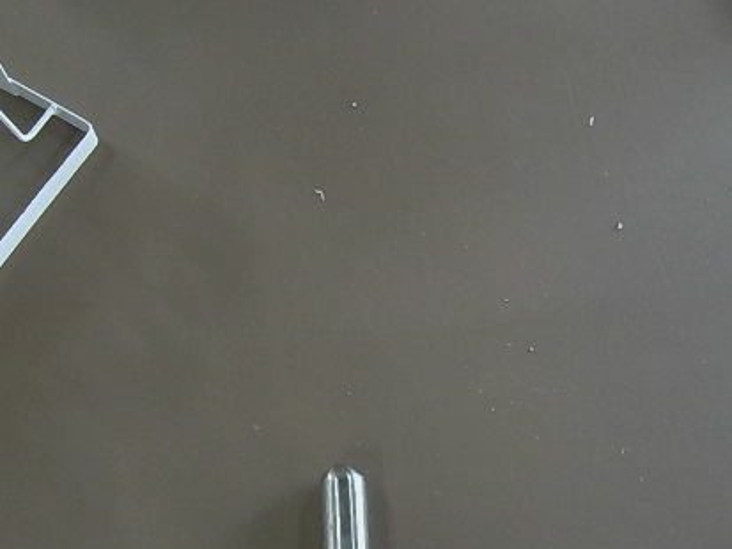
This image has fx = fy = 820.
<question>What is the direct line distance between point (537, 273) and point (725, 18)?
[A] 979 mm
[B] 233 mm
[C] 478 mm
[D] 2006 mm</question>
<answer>[B]</answer>
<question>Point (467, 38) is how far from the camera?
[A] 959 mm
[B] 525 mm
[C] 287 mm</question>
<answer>[B]</answer>
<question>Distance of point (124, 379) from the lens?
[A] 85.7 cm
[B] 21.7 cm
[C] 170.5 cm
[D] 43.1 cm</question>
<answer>[D]</answer>
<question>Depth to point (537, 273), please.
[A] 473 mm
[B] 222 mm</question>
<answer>[A]</answer>
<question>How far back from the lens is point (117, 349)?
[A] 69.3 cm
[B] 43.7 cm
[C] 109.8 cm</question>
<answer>[B]</answer>
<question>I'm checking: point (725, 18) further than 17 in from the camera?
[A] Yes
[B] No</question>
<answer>[A]</answer>
